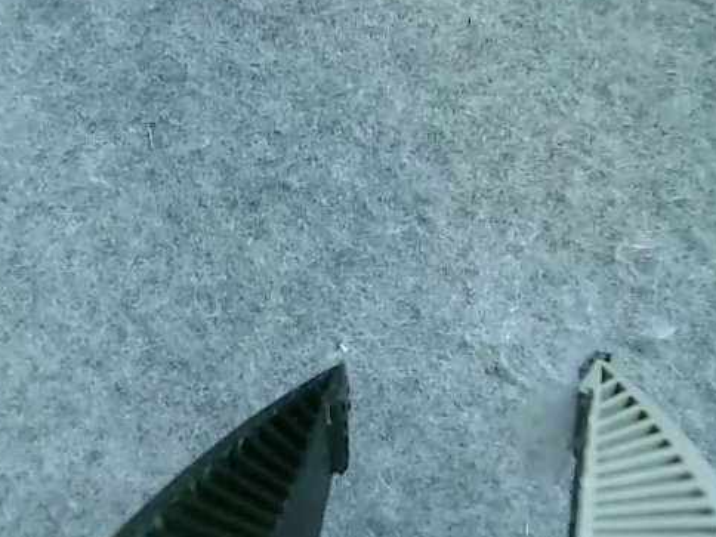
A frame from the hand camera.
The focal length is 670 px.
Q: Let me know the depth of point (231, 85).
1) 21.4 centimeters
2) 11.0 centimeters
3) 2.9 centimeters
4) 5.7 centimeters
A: 1)
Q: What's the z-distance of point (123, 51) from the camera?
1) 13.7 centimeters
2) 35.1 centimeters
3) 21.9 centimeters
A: 3)
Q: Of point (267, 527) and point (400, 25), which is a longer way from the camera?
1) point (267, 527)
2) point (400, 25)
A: 2)
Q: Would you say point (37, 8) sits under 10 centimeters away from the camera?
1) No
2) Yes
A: 1)
